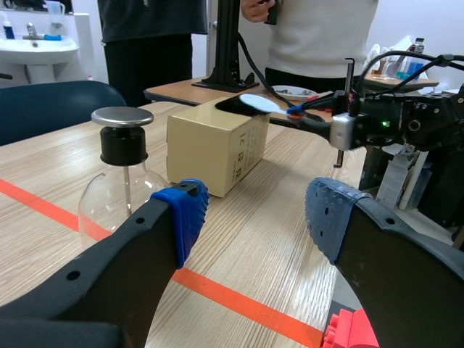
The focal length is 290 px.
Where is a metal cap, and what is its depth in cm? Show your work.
Position in the image: (114, 116)
Endpoints: (91, 117), (153, 117)
Apparent span = 153 - 91 = 62 px
Physical span ~ 4.7 cm
Depth = focal length * physical span / apparent span = 290 * 4.7 / 62 = 22.0 cm
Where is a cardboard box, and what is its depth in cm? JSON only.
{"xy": [214, 145], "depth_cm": 37.9}
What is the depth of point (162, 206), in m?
0.10
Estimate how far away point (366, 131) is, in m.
0.38
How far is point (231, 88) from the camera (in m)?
1.08
